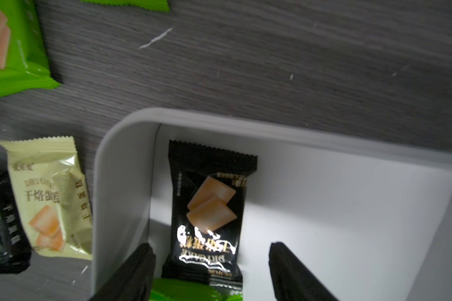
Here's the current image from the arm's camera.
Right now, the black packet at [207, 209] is 2 cm from the gripper tips.
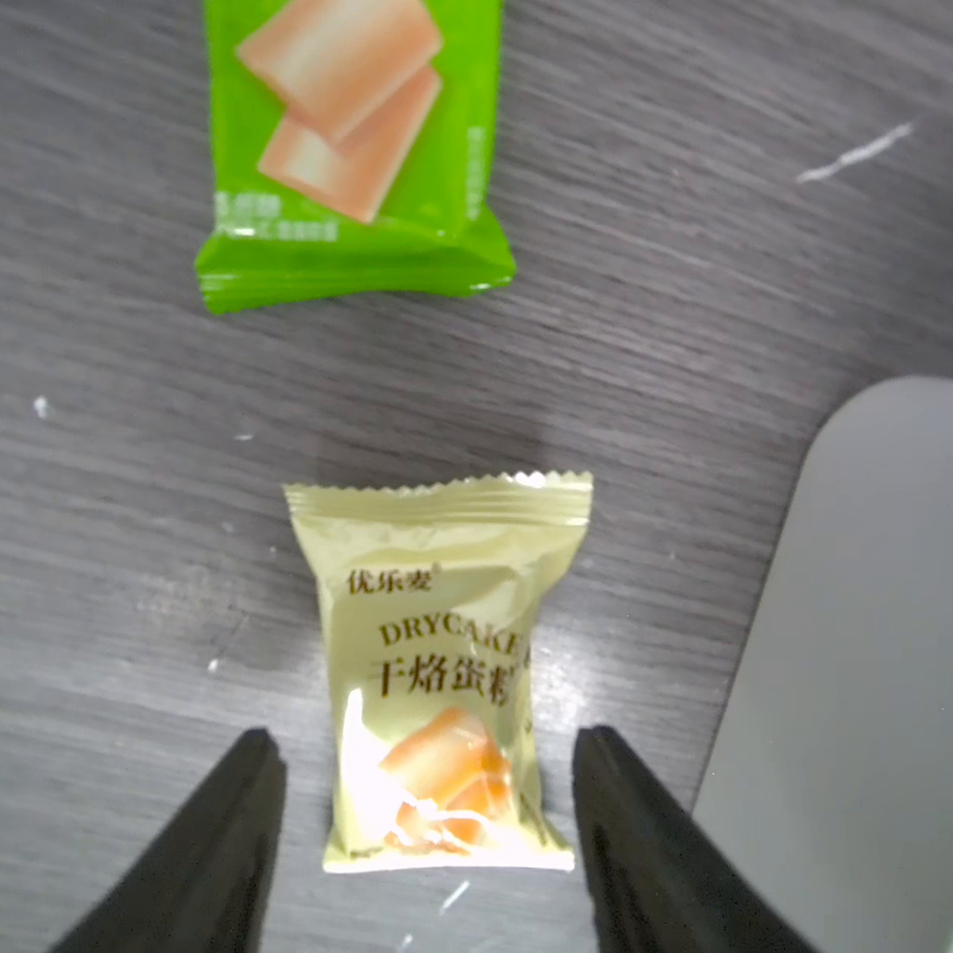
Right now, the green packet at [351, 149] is 10 cm from the gripper tips.
